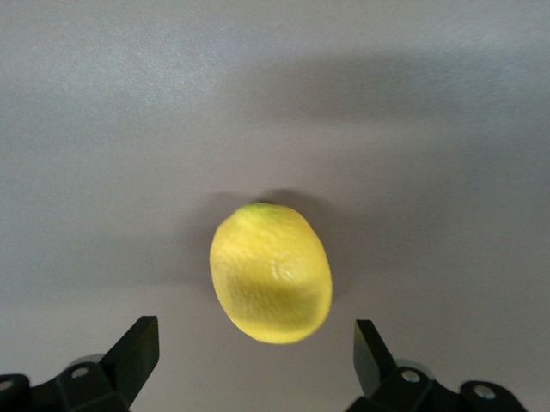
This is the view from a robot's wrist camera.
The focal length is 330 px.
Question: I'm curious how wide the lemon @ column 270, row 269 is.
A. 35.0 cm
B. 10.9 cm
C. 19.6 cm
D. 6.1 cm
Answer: D.

